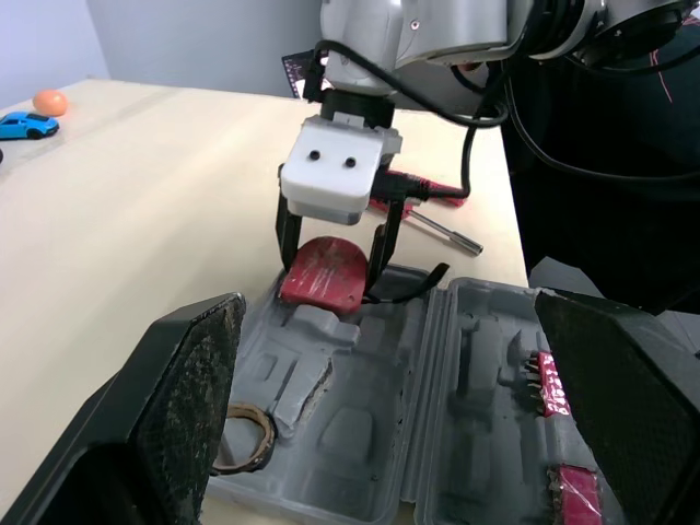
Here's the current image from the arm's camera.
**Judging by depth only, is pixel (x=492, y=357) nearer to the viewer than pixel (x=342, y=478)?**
no

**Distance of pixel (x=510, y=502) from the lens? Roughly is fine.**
8 inches

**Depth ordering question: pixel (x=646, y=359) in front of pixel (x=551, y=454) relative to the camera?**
yes

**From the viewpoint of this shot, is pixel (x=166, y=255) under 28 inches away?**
yes

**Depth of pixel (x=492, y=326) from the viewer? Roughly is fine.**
12 inches

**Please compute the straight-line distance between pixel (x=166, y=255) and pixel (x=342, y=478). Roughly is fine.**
10 inches

